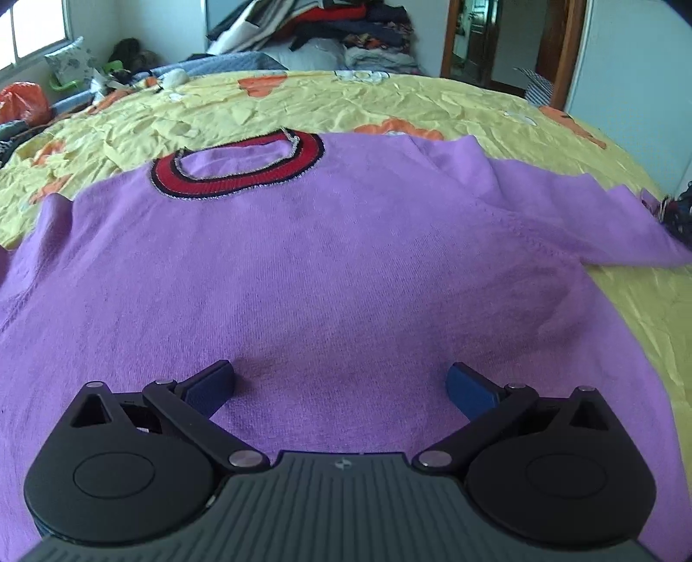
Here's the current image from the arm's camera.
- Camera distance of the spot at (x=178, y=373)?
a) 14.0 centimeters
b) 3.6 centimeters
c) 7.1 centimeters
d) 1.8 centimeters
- a
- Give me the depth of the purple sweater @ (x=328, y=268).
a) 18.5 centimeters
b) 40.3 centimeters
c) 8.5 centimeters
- a
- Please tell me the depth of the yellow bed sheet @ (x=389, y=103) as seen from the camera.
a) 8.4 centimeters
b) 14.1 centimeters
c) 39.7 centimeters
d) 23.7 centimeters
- c
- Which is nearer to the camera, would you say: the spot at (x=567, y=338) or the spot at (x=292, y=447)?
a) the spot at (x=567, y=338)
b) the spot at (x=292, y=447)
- b
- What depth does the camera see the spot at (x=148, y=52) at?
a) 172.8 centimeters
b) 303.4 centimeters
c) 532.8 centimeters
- a
